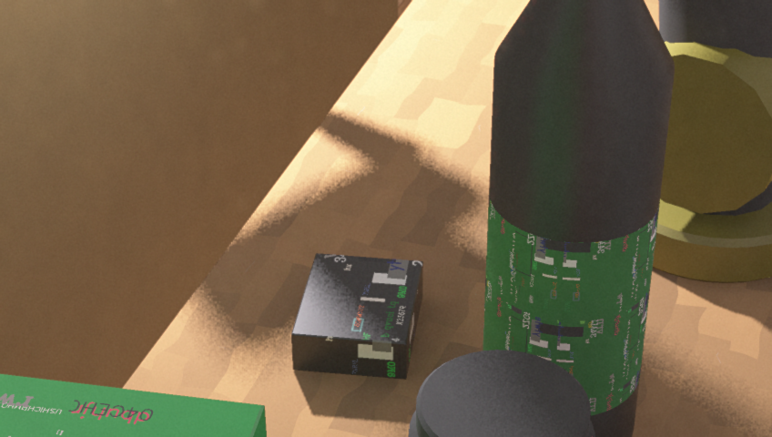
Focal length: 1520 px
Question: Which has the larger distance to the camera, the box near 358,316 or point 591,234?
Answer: The box near 358,316

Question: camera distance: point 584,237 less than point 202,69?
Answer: Yep

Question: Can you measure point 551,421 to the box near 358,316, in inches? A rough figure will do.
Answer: 9 inches

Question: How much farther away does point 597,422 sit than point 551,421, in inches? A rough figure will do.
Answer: 5 inches

